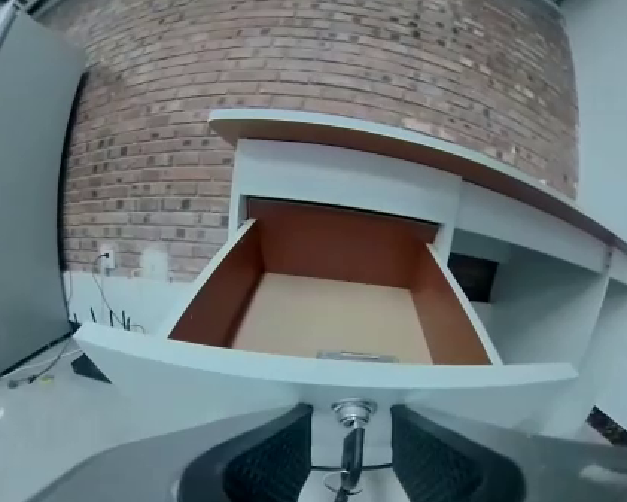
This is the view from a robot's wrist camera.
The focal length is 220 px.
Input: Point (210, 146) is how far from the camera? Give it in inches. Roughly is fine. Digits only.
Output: 34
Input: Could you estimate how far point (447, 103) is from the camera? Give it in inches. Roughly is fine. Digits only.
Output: 31
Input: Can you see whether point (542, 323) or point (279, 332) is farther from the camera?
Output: point (542, 323)
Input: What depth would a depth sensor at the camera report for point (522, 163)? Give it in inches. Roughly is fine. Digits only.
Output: 30
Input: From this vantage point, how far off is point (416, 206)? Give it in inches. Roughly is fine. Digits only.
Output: 12
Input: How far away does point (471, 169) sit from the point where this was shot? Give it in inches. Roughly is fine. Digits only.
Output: 10
